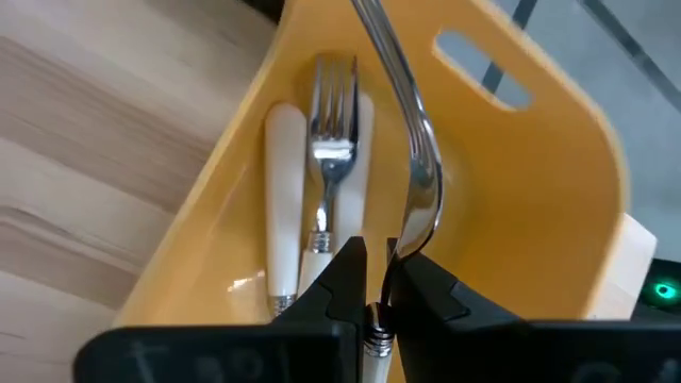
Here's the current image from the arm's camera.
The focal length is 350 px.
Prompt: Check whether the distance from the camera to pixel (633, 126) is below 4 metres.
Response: Yes.

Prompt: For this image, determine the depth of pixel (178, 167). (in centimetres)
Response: 14.9 centimetres.

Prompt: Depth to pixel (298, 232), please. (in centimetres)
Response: 15.9 centimetres.

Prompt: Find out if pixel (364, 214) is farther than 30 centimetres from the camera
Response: No.

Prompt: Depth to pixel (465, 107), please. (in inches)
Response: 5.8 inches.

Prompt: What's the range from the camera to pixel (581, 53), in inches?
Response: 60.9 inches.

